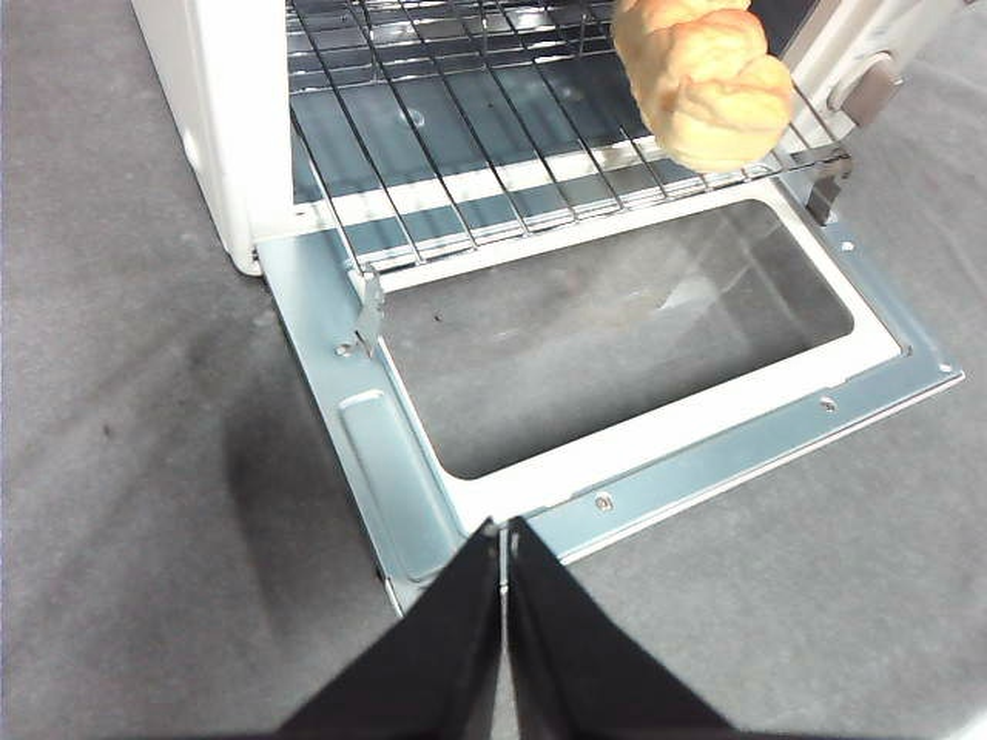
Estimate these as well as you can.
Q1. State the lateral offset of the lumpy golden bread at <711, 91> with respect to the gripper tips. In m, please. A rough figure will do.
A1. Right 0.08 m.

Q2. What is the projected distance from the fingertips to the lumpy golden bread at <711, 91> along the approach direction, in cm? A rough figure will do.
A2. 19 cm.

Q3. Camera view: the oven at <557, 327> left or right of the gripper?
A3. Right.

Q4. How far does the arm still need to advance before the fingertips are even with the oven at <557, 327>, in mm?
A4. 231 mm.

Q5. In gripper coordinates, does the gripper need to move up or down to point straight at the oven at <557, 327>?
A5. Down.

